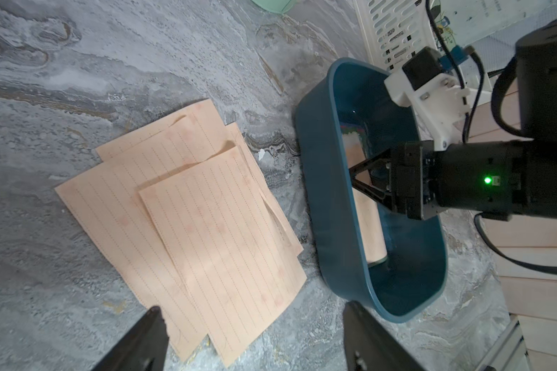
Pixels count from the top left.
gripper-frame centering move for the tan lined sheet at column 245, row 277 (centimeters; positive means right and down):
-0.8, 7.9
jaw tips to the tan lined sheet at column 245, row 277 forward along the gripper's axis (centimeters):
8.6
